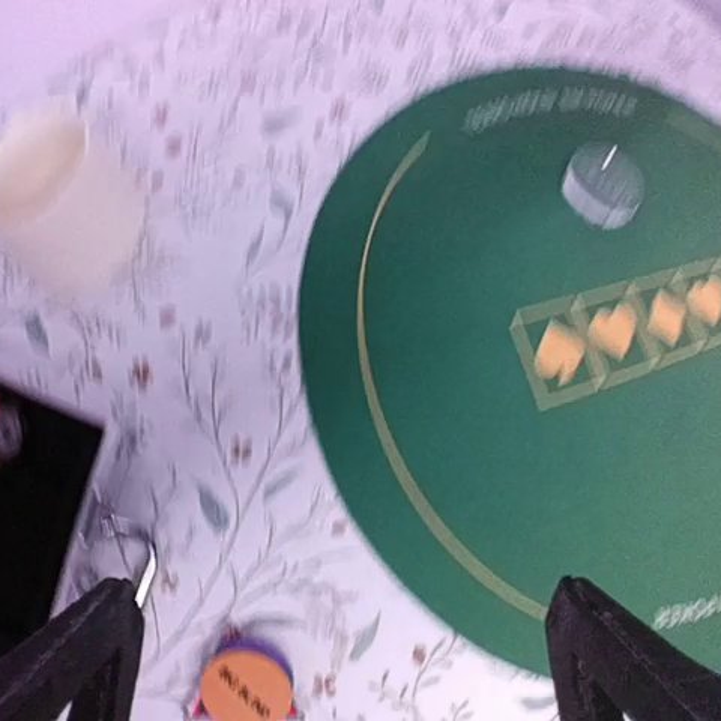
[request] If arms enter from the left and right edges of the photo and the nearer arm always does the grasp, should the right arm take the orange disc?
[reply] no
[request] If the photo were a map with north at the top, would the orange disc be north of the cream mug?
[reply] no
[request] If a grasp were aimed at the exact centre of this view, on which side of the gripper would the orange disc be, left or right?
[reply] left
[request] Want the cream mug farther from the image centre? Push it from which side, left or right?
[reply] right
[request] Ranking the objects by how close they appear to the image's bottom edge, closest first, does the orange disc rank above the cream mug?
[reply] yes
